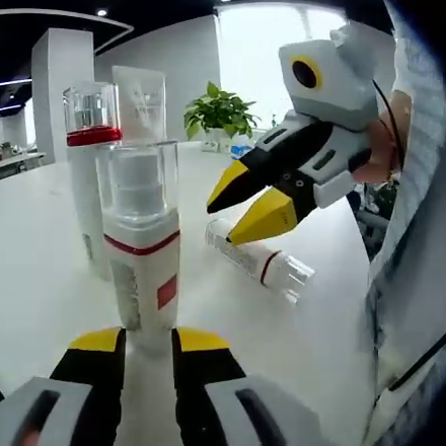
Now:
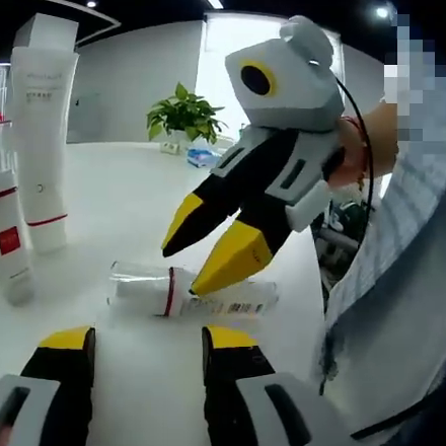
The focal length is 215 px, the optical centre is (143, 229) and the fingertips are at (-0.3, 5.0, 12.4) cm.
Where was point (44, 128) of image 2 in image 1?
[150, 139]
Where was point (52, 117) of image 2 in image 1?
[156, 128]
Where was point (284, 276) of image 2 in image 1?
[325, 254]
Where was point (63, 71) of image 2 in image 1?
[158, 89]
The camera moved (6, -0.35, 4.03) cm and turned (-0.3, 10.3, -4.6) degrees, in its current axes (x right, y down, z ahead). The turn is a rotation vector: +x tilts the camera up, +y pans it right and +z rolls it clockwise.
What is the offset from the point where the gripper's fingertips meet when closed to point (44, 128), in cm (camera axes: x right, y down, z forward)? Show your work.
Same point in image 1: (150, 139)
Lens distortion: too large to triangulate
Estimated depth ≈ 14.5 cm
Right of the camera ≈ -8.0 cm
Down from the camera ≈ -8.1 cm
From the fingertips = (right, down, depth) - fingertips = (-8.0, -8.1, 14.5) - (-0.3, 5.0, 12.4) = (-7.7, -13.1, 2.1) cm
Between the fingers? no
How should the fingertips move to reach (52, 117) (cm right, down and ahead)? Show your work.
Same point in image 1: (156, 128)
Lens distortion: too large to triangulate
Estimated depth ≈ 14.5 cm
Right of the camera ≈ -7.4 cm
Down from the camera ≈ -9.1 cm
From the fingertips = (right, down, depth) - fingertips = (-7.4, -9.1, 14.5) - (-0.3, 5.0, 12.4) = (-7.1, -14.1, 2.1) cm
Between the fingers? no
